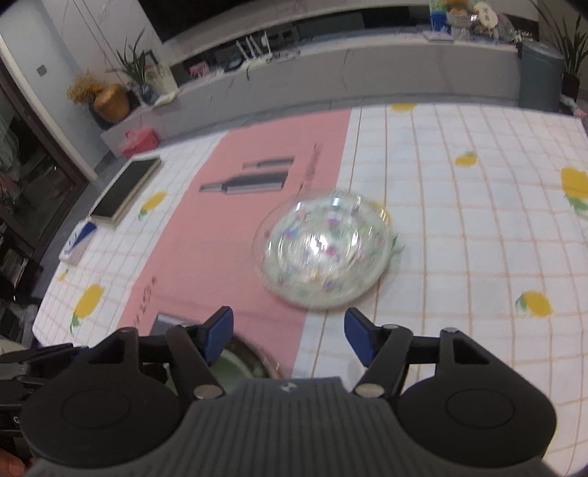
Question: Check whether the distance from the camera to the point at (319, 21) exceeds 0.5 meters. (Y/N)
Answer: Y

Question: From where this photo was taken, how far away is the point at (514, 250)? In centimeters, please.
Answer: I'd estimate 24.1 centimeters.

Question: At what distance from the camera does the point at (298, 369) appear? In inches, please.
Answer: 10.1 inches from the camera.

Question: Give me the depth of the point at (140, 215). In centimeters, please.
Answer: Approximately 52.7 centimeters.

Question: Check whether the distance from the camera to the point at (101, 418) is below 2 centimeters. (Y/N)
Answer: N

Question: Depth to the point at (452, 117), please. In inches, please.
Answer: 15.9 inches from the camera.

